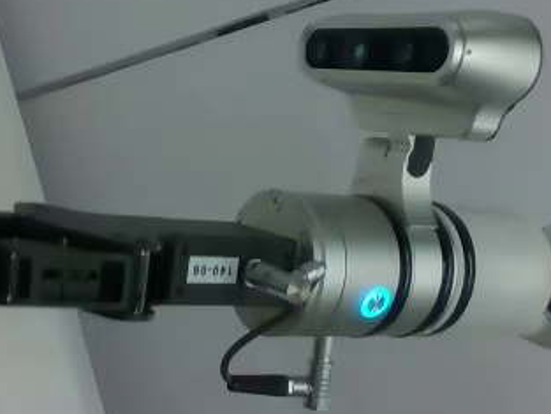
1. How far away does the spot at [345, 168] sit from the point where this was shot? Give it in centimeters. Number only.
80.7
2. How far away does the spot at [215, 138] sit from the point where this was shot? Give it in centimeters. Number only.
81.4
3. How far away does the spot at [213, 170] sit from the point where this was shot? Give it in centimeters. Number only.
81.5
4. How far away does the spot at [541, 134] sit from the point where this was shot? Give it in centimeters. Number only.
79.3
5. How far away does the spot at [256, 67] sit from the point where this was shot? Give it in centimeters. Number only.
80.9
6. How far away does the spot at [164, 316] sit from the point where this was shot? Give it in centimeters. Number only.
82.3
